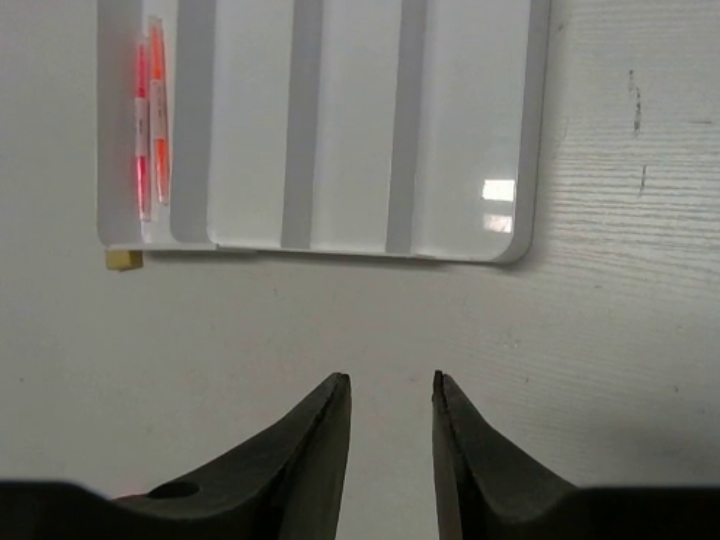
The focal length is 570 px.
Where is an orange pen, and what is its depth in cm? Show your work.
Pixel: (157, 44)
Edge pixels: (155, 18), (162, 202)
Size in the image = √((162 - 155)² + (202 - 18)²) = 184 px
Actual size ≈ 15.3 cm
Depth = focal length × actual size / size in the image = 570 × 15.3 / 184 = 47.4 cm
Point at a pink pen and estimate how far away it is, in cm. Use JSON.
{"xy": [141, 109], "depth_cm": 47.5}
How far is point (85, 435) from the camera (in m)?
0.540
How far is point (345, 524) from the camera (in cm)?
40.5
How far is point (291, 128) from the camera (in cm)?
39.7
